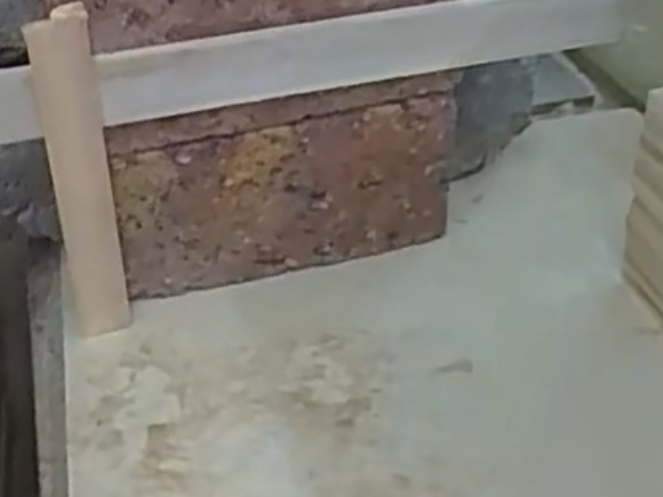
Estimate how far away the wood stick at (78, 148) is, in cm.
46.6
